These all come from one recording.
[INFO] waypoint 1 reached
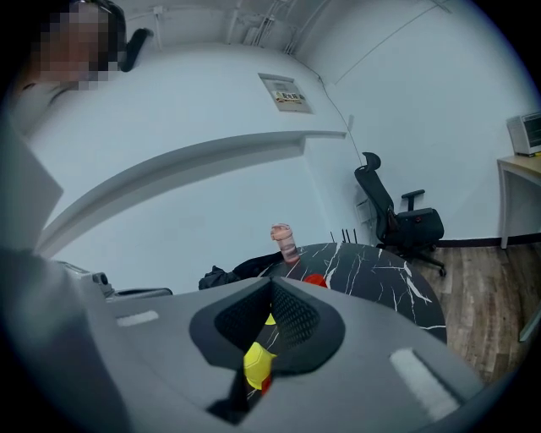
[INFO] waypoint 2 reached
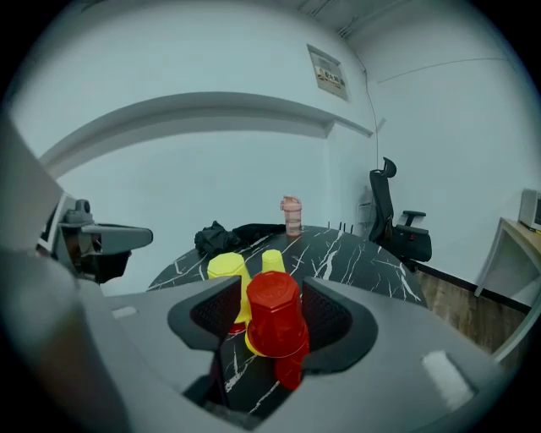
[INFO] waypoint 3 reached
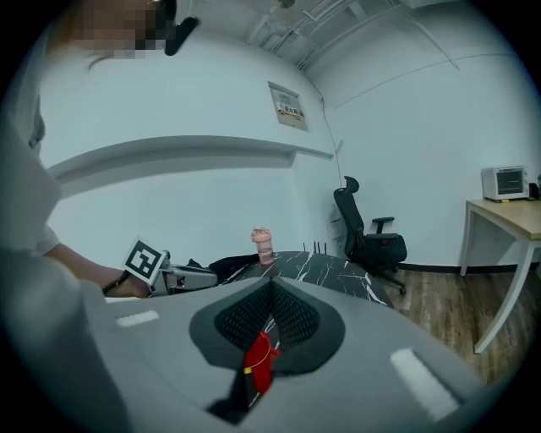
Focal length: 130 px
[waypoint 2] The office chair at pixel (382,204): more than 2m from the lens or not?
nope
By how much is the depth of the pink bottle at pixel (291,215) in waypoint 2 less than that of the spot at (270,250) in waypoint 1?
0.330m
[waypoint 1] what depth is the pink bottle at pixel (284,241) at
0.542m
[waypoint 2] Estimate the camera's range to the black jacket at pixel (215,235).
0.471m
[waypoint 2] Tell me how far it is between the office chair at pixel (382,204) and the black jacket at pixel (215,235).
1.206m
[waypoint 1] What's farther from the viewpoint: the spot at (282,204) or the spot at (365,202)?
the spot at (365,202)
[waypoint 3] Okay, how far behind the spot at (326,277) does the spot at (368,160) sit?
0.772m
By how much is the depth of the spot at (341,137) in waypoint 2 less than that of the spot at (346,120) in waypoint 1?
0.237m
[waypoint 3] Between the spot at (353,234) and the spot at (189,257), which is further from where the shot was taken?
the spot at (353,234)
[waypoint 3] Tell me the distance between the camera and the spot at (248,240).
0.911m
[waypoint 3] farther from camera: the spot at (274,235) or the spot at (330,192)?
the spot at (330,192)
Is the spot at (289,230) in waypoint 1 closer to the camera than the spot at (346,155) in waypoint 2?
yep
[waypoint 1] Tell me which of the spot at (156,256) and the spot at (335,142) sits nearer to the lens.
the spot at (156,256)
